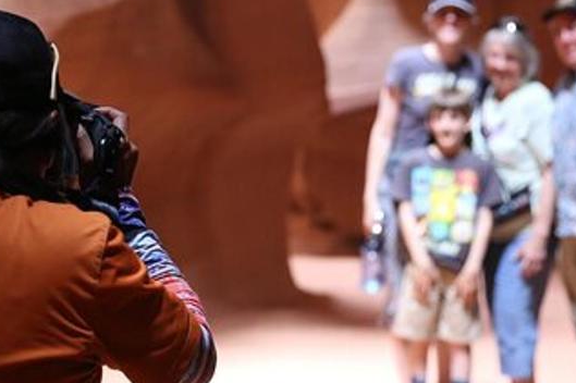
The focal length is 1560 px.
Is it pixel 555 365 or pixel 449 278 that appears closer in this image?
pixel 449 278

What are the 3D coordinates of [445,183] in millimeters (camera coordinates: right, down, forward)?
(613, -33, 6131)

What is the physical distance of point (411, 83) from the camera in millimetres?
6451

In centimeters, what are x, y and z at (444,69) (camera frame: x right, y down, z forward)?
(64, -50, 643)

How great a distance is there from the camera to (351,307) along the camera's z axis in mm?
9556

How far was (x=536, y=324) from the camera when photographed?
6263 mm

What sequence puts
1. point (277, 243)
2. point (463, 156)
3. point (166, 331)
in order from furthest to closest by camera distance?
point (277, 243) → point (463, 156) → point (166, 331)

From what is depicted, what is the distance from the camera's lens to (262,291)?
9253 millimetres

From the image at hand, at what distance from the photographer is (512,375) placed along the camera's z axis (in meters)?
6.32

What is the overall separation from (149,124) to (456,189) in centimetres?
253

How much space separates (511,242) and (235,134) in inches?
119

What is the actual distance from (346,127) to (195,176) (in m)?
3.19

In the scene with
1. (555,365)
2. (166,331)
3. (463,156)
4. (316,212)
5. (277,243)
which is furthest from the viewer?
(316,212)

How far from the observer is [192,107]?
326 inches

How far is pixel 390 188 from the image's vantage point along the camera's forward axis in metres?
6.32

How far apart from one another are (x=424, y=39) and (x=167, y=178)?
3.54 metres

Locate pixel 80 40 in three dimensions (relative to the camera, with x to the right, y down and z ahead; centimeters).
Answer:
(-98, -71, 728)

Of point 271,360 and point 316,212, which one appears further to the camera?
point 316,212

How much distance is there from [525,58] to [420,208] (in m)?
0.76

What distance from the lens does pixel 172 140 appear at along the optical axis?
8.61 metres

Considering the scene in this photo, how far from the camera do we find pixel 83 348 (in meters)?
2.27

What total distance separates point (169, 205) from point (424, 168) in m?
2.91
